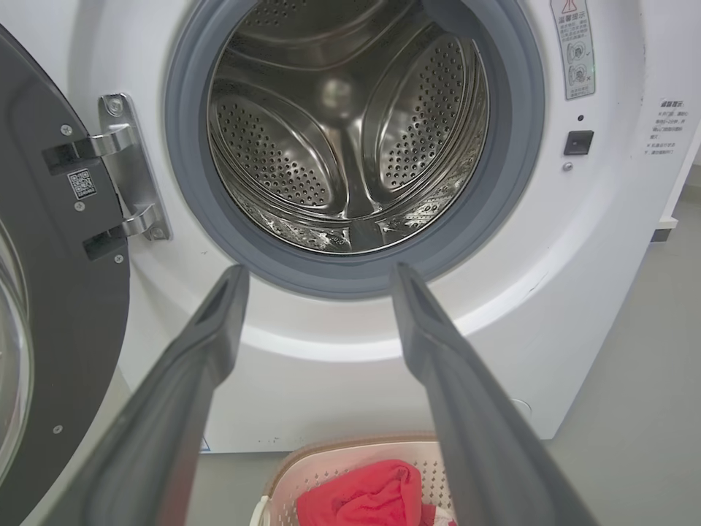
**How much farther from the camera is the spot at pixel (542, 291) than the spot at pixel (572, 91)?
1: 9 centimetres
2: 16 centimetres**
1

**Is the spot at pixel (582, 313) nearer to the camera than the spot at pixel (77, 39), or the other way round?
1: the spot at pixel (582, 313)
2: the spot at pixel (77, 39)**
2

**Does the spot at pixel (124, 261) appear deeper in the image than the washing machine at (592, 293)?
1: Yes
2: No**
2

**Distance from camera to the spot at pixel (643, 24): does it exceed 18 centimetres?
1: Yes
2: No**
1

**From this vantage point, how far off is the spot at pixel (382, 455)?
1: 46 centimetres
2: 214 centimetres
3: 459 centimetres
4: 100 centimetres**
1

